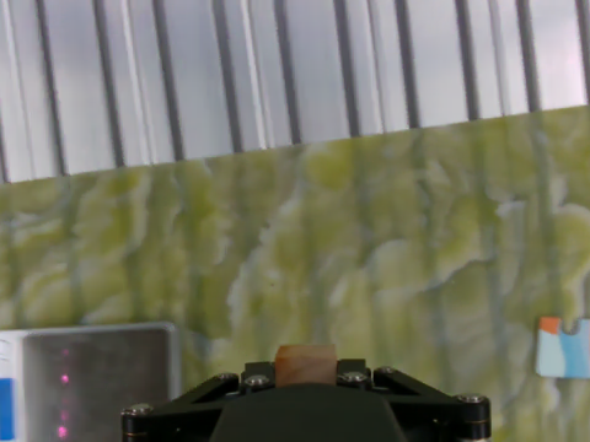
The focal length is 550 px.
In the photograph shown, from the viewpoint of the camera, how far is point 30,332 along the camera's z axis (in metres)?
0.362

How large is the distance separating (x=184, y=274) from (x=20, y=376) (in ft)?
0.400

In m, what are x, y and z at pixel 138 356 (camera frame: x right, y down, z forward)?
(-0.101, 0.087, 0.359)

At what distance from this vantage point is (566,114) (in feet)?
1.190

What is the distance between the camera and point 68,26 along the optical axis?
37.4cm

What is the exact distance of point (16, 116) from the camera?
0.375m

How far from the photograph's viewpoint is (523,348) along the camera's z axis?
14.43 inches

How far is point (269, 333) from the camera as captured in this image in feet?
1.217

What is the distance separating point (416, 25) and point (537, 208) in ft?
0.476

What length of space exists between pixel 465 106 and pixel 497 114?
22mm

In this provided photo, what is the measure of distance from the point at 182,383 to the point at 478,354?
197mm

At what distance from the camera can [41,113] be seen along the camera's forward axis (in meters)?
0.375

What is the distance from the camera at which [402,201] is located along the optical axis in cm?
36.7

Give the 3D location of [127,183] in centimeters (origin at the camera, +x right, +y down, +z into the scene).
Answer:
(-11.1, -2.5, 37.2)

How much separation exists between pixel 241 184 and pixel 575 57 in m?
0.235

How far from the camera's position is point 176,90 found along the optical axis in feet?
1.219

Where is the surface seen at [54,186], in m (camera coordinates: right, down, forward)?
(-0.159, -0.023, 0.374)

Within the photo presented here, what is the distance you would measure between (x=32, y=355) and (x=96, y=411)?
0.180 feet
